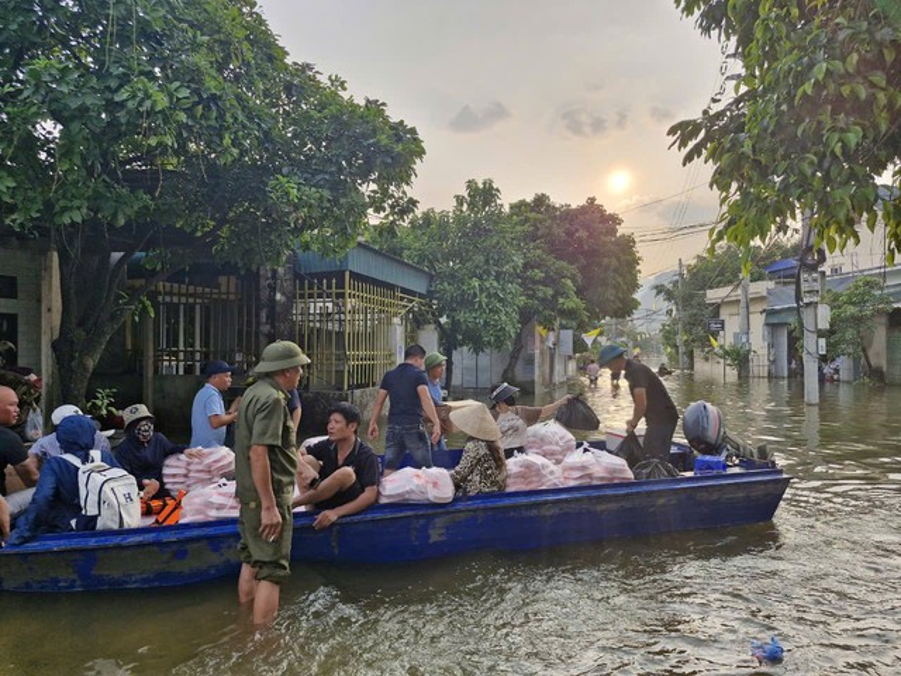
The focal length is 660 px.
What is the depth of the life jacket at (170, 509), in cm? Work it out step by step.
Opposite edges: (181, 490), (164, 525)
True size ≈ 30.7 cm
Size in the image = √((181 − 164)² + (525 − 490)²) = 39 px
Depth = focal length × true size / size in the image = 660 × 30.7 / 39 = 519.5 cm
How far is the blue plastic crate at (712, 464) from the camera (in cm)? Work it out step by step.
Opposite edges: (694, 464), (727, 464)
True size ≈ 32.4 cm
Size in the image = 727 − 694 = 33 px
Depth = focal length × true size / size in the image = 660 × 32.4 / 33 = 648.0 cm
